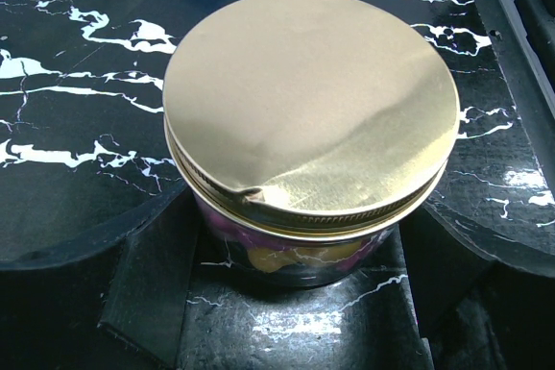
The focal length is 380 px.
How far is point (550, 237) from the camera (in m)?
0.165
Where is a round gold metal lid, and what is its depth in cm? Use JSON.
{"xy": [310, 105], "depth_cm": 9.7}
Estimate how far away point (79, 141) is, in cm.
16.0
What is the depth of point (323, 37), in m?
0.111
